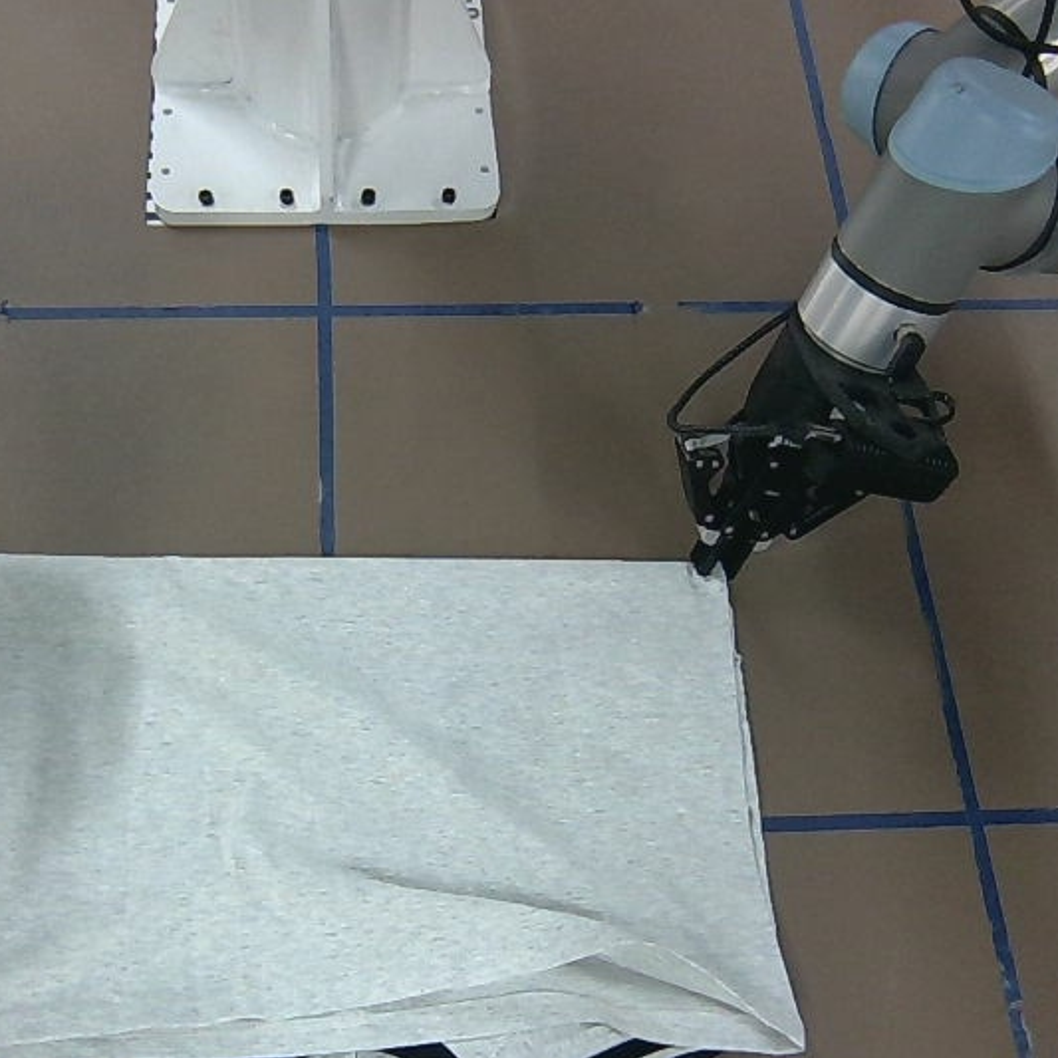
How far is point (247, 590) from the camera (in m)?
0.889
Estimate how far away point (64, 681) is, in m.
0.857
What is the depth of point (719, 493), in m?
0.855
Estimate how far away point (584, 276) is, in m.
1.023
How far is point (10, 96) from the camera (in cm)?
107.5
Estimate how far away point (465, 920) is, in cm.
78.5
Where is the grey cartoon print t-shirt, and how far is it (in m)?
(266, 858), 0.809 m
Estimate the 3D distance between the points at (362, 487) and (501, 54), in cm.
41.8
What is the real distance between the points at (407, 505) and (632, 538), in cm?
15.4
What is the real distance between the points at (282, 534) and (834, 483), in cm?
35.9
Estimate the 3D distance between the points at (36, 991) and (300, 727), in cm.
21.8
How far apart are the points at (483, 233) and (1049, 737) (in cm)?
53.5
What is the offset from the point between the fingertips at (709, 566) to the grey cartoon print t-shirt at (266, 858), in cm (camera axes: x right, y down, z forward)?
-28.2, 17.9, -10.1
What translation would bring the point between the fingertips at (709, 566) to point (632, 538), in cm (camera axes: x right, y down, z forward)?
-4.8, -2.0, 2.3
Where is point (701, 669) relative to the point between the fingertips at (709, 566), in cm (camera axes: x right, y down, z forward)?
-1.3, 6.8, -3.9
